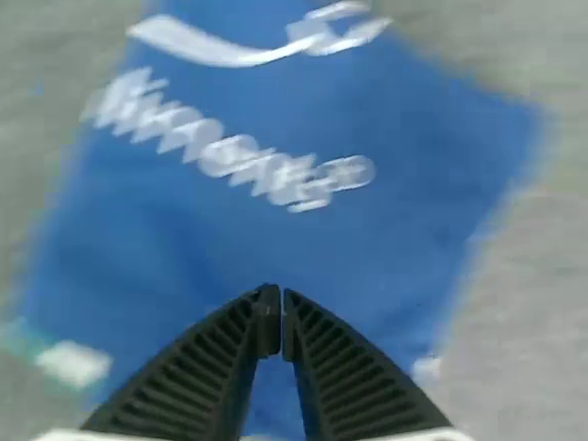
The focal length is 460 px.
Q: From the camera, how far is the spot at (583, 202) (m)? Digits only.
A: 0.289
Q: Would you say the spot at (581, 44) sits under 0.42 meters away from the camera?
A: Yep.
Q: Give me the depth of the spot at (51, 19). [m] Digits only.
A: 0.190
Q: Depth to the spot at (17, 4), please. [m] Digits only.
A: 0.186
